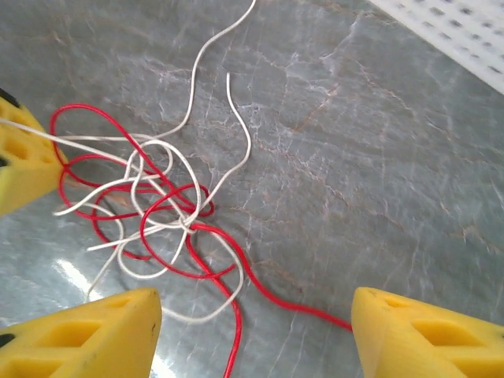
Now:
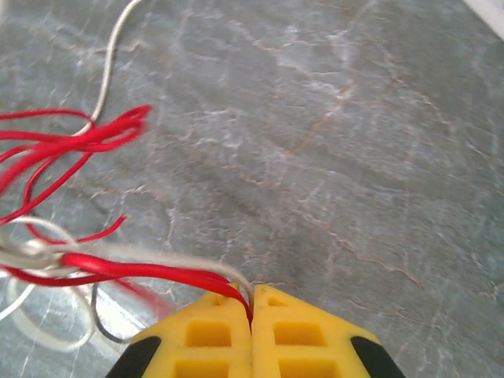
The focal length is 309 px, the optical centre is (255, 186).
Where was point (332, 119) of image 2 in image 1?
[324, 108]
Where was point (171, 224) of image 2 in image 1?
[211, 178]
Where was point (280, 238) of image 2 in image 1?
[288, 188]
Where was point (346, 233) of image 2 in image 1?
[338, 186]
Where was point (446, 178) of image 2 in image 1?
[413, 147]
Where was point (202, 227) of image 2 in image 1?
[233, 180]
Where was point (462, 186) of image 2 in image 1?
[427, 152]
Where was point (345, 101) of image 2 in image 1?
[333, 97]
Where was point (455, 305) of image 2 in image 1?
[431, 243]
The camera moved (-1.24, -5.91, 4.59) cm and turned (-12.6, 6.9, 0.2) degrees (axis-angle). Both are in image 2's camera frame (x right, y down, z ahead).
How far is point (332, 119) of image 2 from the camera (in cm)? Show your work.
In image 1: (324, 108)
Lens distortion: small
Without the rotation = (324, 108) rotated by (12.6, -6.9, -0.2) degrees = (289, 32)
Shift in y = 32 - 119 = -87 px
Pixels from centre = 32 - 186 = -154 px
Depth = (focal length × move down - pixels from centre × move ahead) / shift = (309 × (-5.91) - (-154) × 4.59) / (-87) = (-1826.19 - (-706.86)) / (-87) = -1119.33 / (-87) = 12.9 cm
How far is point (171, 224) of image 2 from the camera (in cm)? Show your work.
In image 1: (211, 178)
Lens distortion: small
Without the rotation = (211, 178) rotated by (12.6, -6.9, -0.2) degrees = (170, 108)
Shift in y = 108 - 224 = -116 px
Pixels from centre = 108 - 186 = -78 px
Depth = (focal length × move down - pixels from centre × move ahead) / shift = (309 × (-5.91) - (-78) × 4.59) / (-116) = (-1826.19 - (-358.02)) / (-116) = -1468.17 / (-116) = 12.7 cm
